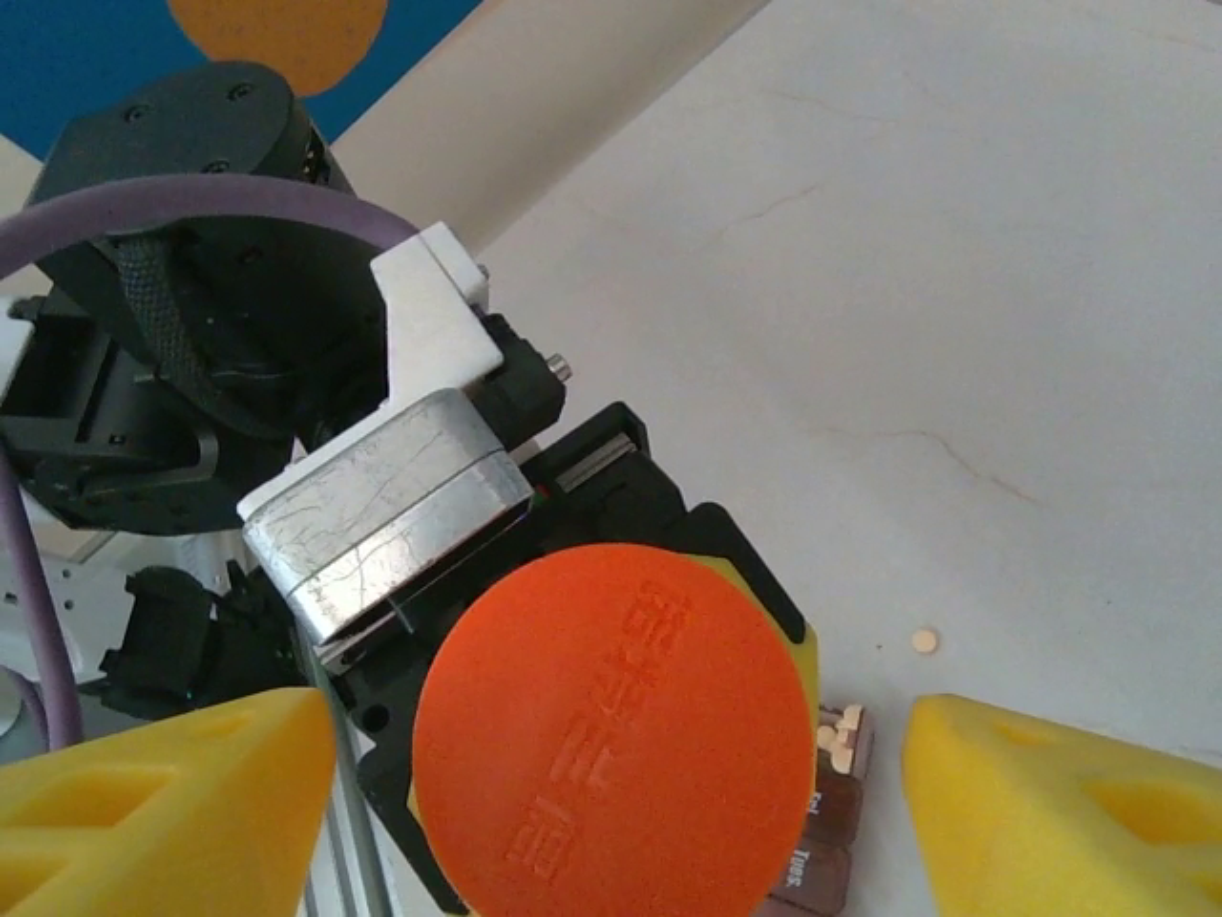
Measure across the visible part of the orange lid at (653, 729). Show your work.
Real size ≈ 4.7 cm
Edge pixels: (413, 729), (812, 729)
Apparent size = 812 − 413 = 399 px
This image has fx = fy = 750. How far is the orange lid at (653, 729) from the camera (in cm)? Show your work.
Depth = focal length × real size / apparent size = 750 × 4.7 / 399 = 8.8 cm
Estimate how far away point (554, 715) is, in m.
0.09
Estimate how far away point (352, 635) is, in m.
0.12
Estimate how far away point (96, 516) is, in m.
0.22
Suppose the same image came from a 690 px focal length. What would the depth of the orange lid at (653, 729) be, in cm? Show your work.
Depth = focal length × real size / apparent size = 690 × 4.7 / 399 = 8.1 cm
